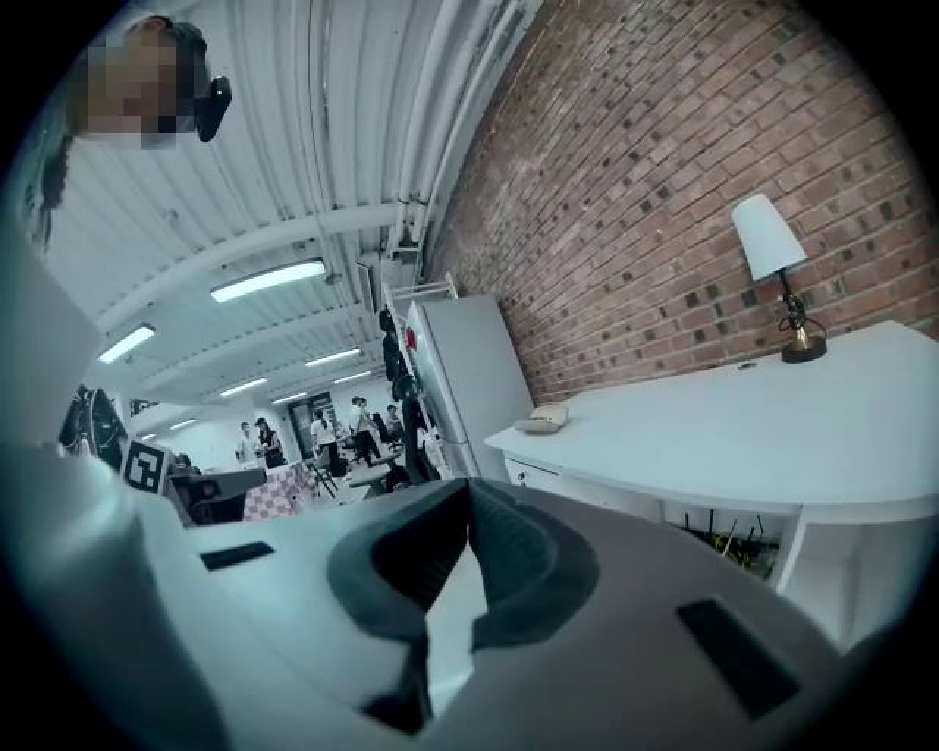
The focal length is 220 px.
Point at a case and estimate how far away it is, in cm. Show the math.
Position in the image: (546, 421)
Opposite edges: (525, 418), (568, 418)
Size in the image = 568 - 525 = 43 px
Real size ≈ 12.9 cm
Distance from the camera = focal length · real size / size in the image = 220 · 12.9 / 43 = 66.0 cm
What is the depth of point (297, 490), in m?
1.41
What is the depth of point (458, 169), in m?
1.37
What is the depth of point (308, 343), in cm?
331.4
